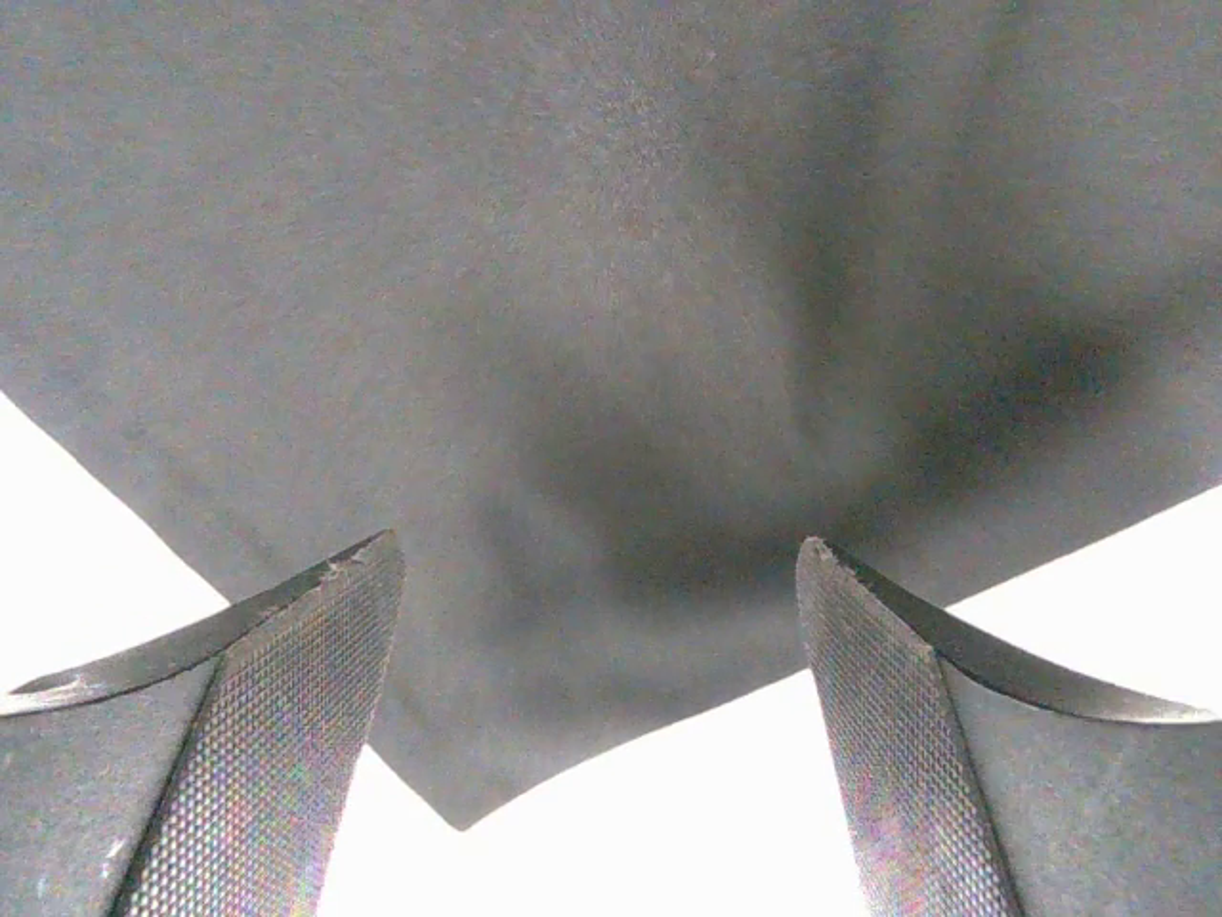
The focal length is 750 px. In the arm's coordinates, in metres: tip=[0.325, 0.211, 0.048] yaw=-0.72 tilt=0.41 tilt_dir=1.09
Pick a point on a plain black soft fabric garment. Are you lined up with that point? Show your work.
Plain black soft fabric garment: at (613, 300)
Going straight down, the gripper lands at: (618, 473)
Offset right in the image ~ 0.000 m
Offset up in the image ~ 0.041 m
Image right, in the arm's axes = (cos(yaw), sin(yaw)) = (cos(-0.72), sin(-0.72)) = (0.752, -0.659)
Image up, in the arm's axes = (-sin(yaw), cos(yaw)) = (0.659, 0.752)
Move = offset right * image right + offset up * image up = 0.000 * (0.752, -0.659) + 0.041 * (0.659, 0.752) = (0.027, 0.031) m
Target = tip + move = (0.325, 0.211) + (0.027, 0.031) = (0.352, 0.242) m
Distance to move = sqrt(0.027**2 + 0.031**2) = 0.041 m
Lined up (within 0.02 m)? 0.041 >= 0.02, so no
